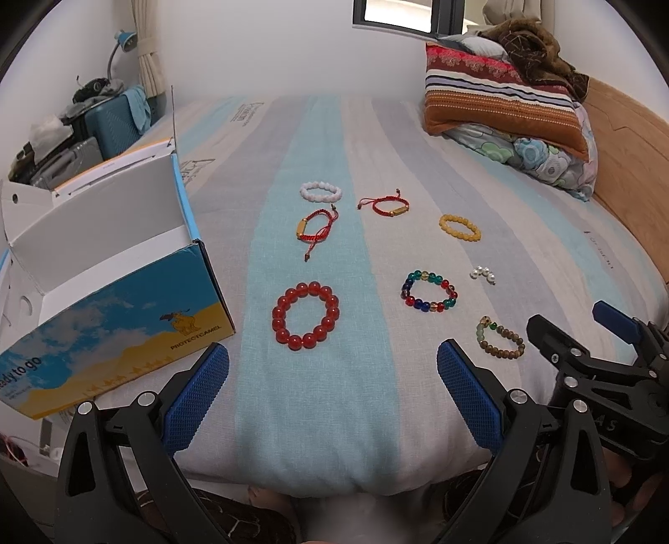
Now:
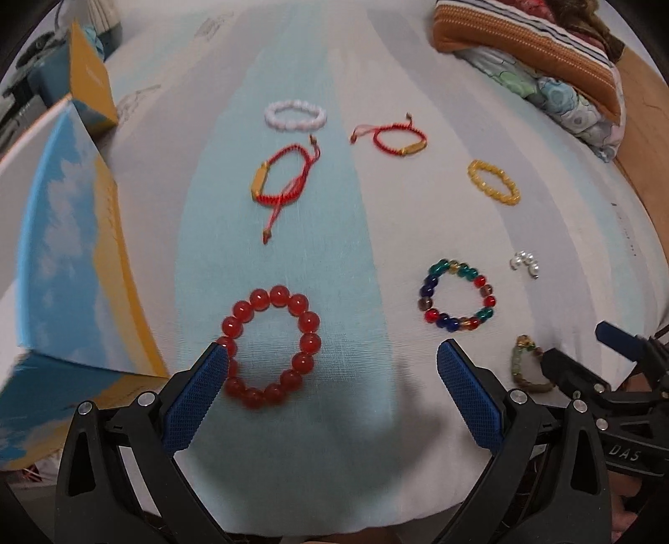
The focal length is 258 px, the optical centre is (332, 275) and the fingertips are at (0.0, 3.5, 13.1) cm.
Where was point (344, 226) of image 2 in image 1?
[354, 253]
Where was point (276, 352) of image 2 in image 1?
[311, 317]
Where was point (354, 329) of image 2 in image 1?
[361, 304]
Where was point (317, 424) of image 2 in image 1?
[337, 359]
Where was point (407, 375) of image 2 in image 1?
[397, 331]
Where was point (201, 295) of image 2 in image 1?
[265, 284]
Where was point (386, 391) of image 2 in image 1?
[382, 341]
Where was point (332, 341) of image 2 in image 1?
[347, 311]
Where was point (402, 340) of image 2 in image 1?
[392, 313]
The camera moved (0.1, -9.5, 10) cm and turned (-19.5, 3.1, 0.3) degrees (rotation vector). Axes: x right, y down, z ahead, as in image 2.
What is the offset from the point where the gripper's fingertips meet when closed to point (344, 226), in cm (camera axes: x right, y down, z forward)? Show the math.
Match in image 1: (354, 253)
Lens distortion: small
Without the rotation = (354, 253) rotated by (19.5, -3.1, -0.3) degrees = (341, 158)
Parallax in y = 158 − 226 = -68 px
Pixels from centre = 158 − 275 = -117 px
Depth = (focal length × move down − pixels from centre × move ahead) ÷ parallax = (258 × (-9.5) − (-117) × 10) ÷ (-68) = (-2451 − (-1170)) ÷ (-68) = -1281 ÷ (-68) = 18.8 cm
Right of the camera = (x − centre x) × depth ÷ focal length = (344 − 332) × 18.8 ÷ 258 = 0.9 cm
Down from the camera = (y − centre y) × depth ÷ focal length = (226 − 275) × 18.8 ÷ 258 = -3.6 cm
Offset = (right, down, depth) − fingertips = (0.9, -3.6, 18.8) − (0.0, 3.5, 13.1) = (0.9, -7.1, 5.7) cm
Between the fingers? no
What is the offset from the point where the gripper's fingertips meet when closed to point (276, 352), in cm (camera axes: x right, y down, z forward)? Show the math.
Match in image 1: (311, 317)
Lens distortion: small
Without the rotation = (311, 317) rotated by (19.5, -3.1, -0.3) degrees = (297, 228)
Parallax in y = 228 − 352 = -124 px
Pixels from centre = 228 − 275 = -47 px
Depth = (focal length × move down − pixels from centre × move ahead) ÷ parallax = (258 × (-9.5) − (-47) × 10) ÷ (-124) = (-2451 − (-470)) ÷ (-124) = -1981 ÷ (-124) = 16.0 cm
Right of the camera ≈ -3.6 cm
Down from the camera ≈ 5.0 cm
Offset = (right, down, depth) − fingertips = (-3.6, 5.0, 16.0) − (0.0, 3.5, 13.1) = (-3.6, 1.5, 2.9) cm
Between the fingers? no
